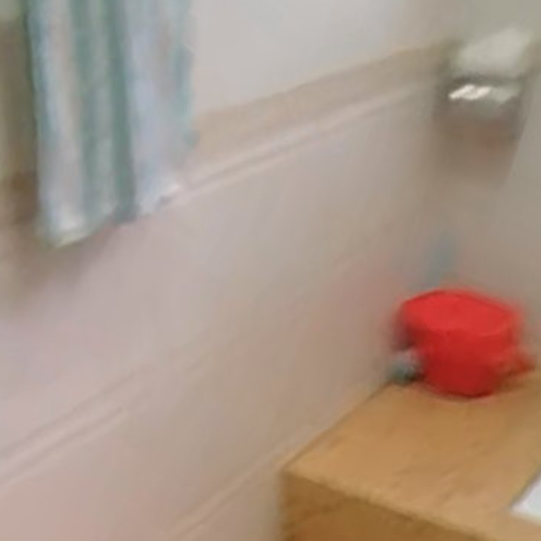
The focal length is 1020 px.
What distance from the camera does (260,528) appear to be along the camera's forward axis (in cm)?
208.4

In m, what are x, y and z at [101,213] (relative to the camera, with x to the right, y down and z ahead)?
(-0.215, -0.072, 1.284)

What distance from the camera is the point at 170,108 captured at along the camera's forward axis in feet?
4.474

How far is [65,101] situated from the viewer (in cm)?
123.1

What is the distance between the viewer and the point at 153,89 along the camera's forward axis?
1.327 metres

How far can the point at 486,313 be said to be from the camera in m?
2.618

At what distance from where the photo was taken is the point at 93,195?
1.285 m

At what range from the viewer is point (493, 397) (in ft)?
8.380

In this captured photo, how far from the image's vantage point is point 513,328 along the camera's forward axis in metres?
2.604

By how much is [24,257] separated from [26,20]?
0.937ft

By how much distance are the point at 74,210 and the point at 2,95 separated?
0.164 meters

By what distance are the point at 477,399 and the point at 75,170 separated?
1.500 metres

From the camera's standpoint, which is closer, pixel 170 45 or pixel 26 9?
pixel 26 9

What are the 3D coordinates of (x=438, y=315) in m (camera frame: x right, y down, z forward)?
(0.419, 0.113, 2.566)

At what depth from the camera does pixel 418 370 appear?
98.51 inches

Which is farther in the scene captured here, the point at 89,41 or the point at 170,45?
the point at 170,45

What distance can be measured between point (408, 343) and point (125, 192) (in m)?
1.361

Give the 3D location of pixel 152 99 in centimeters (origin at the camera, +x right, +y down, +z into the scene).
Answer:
(-15.4, -22.1, 131.9)

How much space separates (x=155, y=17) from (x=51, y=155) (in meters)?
0.239

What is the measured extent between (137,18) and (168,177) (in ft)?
0.686
